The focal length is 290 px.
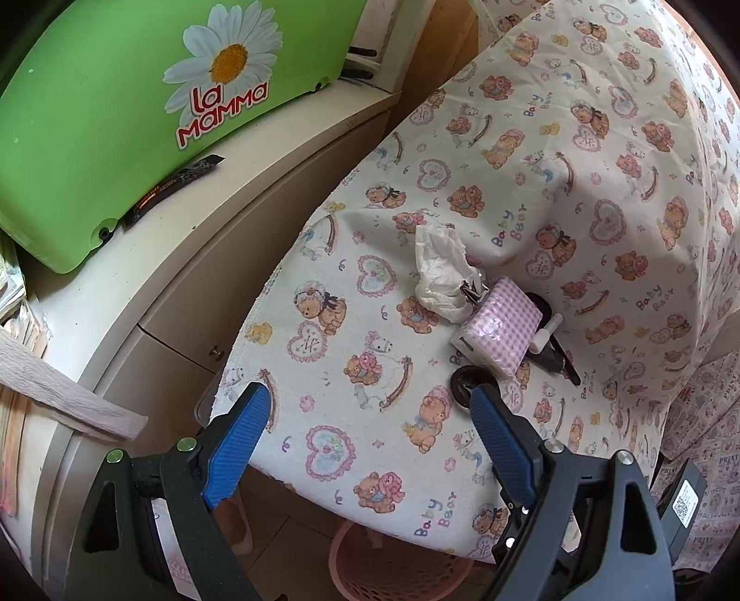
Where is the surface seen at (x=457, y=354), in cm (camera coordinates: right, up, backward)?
(6.9, -3.5, -21.1)

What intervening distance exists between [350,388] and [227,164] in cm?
21.2

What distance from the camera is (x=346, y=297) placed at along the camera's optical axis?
8.12 inches

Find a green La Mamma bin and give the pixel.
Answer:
(116, 116)

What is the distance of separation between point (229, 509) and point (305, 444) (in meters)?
0.417

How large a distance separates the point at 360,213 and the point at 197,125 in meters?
0.158

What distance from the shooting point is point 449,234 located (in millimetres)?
201

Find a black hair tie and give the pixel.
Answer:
(467, 384)

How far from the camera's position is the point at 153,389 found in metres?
0.227

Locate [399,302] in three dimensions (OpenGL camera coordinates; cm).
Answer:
(2.3, 0.5, -21.4)

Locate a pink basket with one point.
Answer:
[398, 564]

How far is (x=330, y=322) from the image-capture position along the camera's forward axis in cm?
19.7

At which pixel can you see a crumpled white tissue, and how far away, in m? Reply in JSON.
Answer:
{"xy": [440, 273], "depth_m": 0.204}

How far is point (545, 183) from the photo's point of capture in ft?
0.536

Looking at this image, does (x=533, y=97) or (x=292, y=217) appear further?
(x=292, y=217)

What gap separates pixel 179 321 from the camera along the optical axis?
0.226m

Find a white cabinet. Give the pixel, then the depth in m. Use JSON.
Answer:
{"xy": [162, 278], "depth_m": 0.171}

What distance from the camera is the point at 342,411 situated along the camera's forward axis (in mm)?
175

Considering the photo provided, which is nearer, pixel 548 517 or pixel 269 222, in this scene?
pixel 548 517

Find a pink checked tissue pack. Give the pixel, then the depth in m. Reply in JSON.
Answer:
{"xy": [502, 331], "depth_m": 0.193}

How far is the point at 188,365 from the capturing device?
0.285 meters

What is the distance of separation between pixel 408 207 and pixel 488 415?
0.189 metres

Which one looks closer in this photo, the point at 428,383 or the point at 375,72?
the point at 428,383
